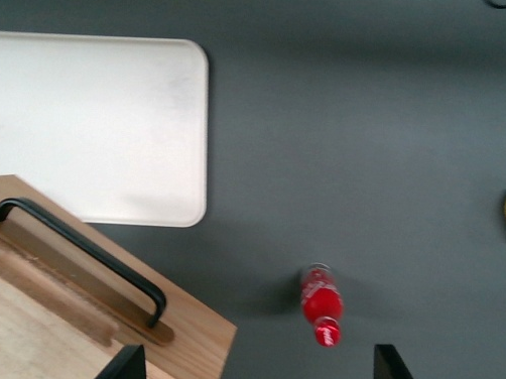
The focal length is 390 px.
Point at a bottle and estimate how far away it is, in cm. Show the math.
Position in the image: (322, 305)
Edges: (302, 312), (342, 299)
Size in pixels = √((342 - 302)² + (312 - 299)²) = 42 px
Physical size ≈ 5.3 cm
Depth = focal length · physical size / size in pixels = 390 · 5.3 / 42 = 49.2 cm
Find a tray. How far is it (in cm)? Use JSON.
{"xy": [85, 118], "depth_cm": 57.4}
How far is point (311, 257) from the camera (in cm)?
61.2
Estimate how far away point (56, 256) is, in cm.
33.1
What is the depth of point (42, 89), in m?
0.566
